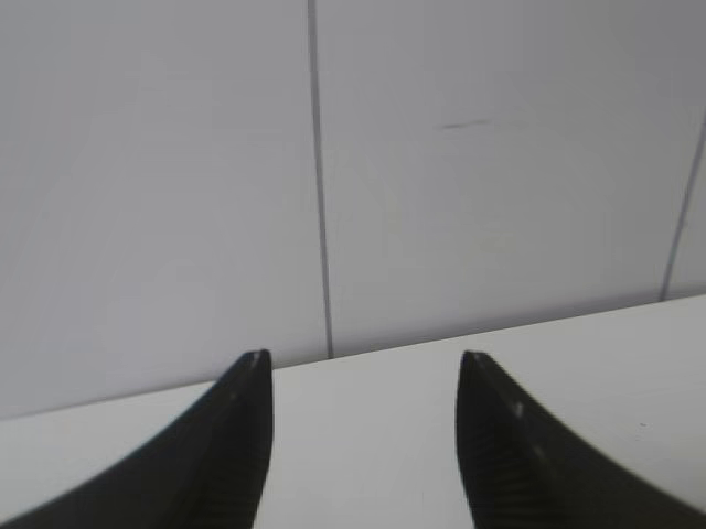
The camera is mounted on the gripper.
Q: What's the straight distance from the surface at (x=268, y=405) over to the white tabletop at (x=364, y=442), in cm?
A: Around 32.2cm.
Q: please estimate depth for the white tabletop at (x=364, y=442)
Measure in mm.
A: Around 411mm.
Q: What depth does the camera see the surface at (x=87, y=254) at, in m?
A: Around 0.456m.
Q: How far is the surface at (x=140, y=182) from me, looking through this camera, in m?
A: Around 0.443m.
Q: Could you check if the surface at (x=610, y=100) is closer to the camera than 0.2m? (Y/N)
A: N.
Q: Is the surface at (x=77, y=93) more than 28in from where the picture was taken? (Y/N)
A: N.
